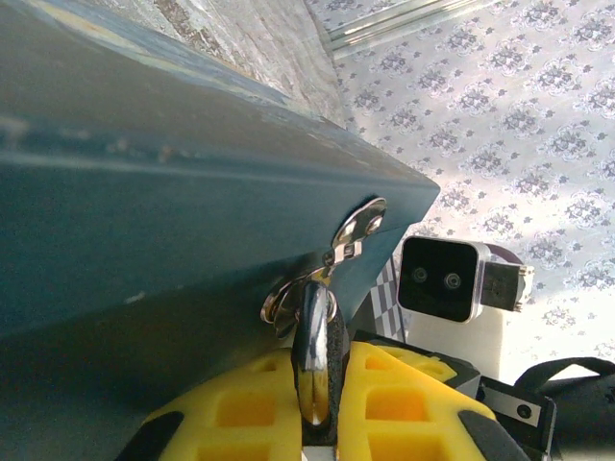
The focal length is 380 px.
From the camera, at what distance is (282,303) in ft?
0.29

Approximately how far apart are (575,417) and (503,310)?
3.02 inches

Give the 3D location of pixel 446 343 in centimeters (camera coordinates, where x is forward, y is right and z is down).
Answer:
(20.7, 7.4, 6.2)

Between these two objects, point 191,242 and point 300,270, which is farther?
point 300,270

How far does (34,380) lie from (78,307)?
0.01m

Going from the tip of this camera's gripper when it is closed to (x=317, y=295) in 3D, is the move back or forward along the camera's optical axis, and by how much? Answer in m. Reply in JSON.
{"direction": "back", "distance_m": 0.018}

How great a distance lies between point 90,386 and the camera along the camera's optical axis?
2.31 inches

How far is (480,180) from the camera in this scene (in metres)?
0.68

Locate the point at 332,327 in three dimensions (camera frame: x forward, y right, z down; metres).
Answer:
(0.085, 0.005, 0.022)

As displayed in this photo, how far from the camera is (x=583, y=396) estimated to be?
0.691ft

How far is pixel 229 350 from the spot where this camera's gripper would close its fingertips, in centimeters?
2.3

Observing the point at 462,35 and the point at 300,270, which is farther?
the point at 462,35

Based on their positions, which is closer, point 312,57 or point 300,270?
point 300,270

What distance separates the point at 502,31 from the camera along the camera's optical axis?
668 mm

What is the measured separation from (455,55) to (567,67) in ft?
0.60

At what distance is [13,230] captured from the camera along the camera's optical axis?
0.04 meters

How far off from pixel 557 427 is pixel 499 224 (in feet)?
1.69

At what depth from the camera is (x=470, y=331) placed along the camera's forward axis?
20.2 centimetres

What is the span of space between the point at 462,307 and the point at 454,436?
0.14m

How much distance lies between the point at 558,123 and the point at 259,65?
1.749ft

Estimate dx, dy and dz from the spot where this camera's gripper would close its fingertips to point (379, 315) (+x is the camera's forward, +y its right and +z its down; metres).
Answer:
(0.417, 0.089, 0.079)

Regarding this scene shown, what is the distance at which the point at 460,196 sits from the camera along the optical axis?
2.274ft

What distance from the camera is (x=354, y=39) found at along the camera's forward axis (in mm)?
755

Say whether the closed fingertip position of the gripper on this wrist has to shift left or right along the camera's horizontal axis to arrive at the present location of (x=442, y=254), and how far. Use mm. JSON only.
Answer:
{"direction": "right", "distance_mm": 67}

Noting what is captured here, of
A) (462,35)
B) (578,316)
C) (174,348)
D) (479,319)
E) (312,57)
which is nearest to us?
(174,348)

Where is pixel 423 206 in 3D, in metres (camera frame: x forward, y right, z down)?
(0.140, 0.041, -0.009)

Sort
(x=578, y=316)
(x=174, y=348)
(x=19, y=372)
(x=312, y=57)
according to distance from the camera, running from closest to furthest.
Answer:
(x=19, y=372) < (x=174, y=348) < (x=312, y=57) < (x=578, y=316)
